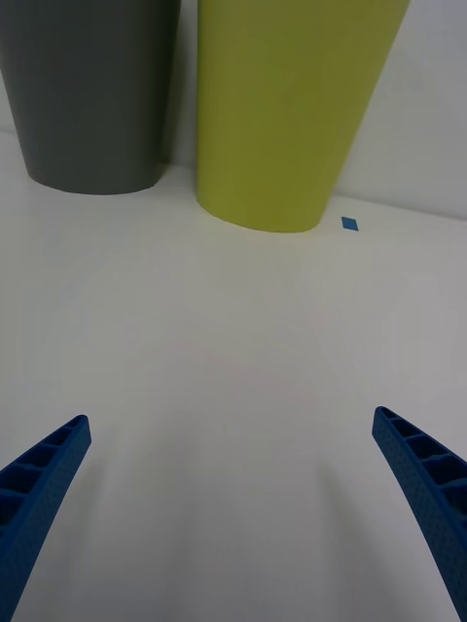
I'd like the distance from the camera to point (48,242). I need it in cm. Around 32.9cm.
Where in the image do you see the gray bin, and how far from the camera (in cm)? (93,97), 35.7cm
Depth of the light green bin located at (282,107) from the viewer in cm? Around 33.3cm.
Point (164,590) and point (326,31): distance in cm? Around 37.0cm.
